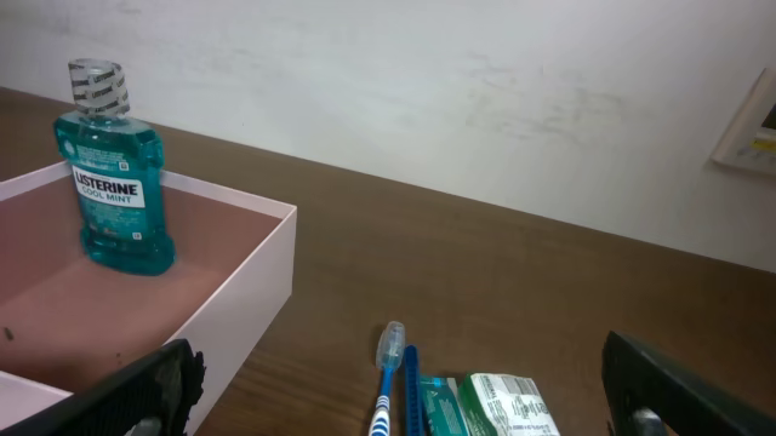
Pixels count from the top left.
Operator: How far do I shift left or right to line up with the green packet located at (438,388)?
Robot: Right 3.9 centimetres
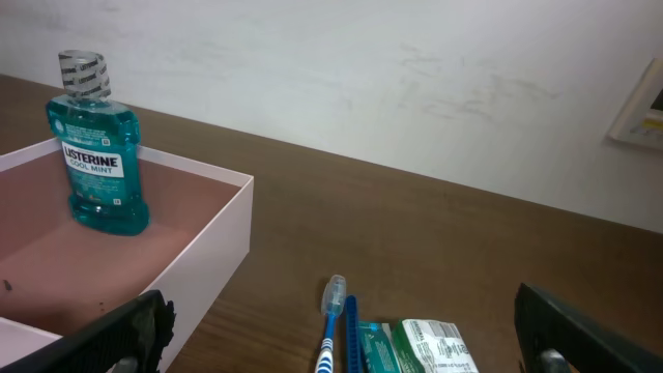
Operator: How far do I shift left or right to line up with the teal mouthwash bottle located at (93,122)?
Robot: Left 20.2 centimetres
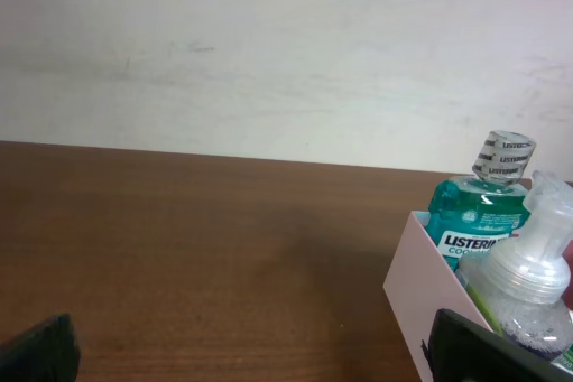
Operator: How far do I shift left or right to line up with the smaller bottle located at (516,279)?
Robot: Right 15.4 centimetres
